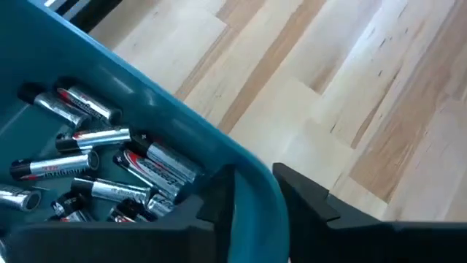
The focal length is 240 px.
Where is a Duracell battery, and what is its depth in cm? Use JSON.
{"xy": [68, 86], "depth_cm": 16.1}
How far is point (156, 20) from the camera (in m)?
0.20
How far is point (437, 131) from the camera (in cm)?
19.9
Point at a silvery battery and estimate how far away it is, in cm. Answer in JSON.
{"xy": [98, 188], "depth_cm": 15.3}
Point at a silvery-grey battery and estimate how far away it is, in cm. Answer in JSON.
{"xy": [33, 94], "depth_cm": 16.1}
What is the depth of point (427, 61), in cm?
21.3
